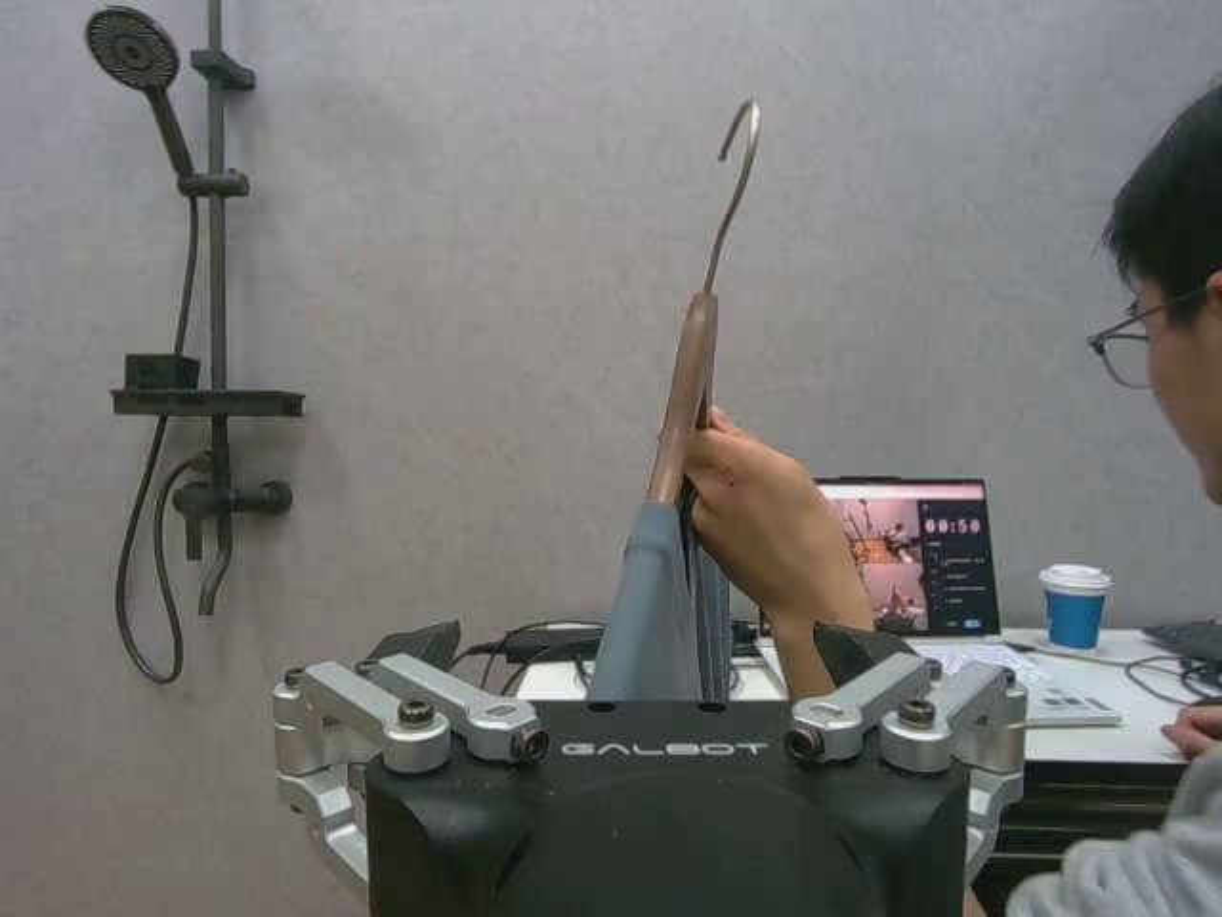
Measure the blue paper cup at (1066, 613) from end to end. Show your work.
True span: about 12.0 cm
Edges: (1059, 645), (1079, 565)
Span in pixels = sqrt((1079 - 1059)^2 + (645 - 565)^2) = 82 px
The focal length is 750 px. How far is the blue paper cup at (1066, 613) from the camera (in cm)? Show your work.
Depth = focal length * true span / span in pixels = 750 * 12.0 / 82 = 109.8 cm
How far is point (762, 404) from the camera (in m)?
1.270
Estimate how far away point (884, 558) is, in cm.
107.4
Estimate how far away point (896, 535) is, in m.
1.082
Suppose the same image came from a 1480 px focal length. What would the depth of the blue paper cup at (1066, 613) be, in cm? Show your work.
Depth = focal length * true span / span in pixels = 1480 * 12.0 / 82 = 216.6 cm
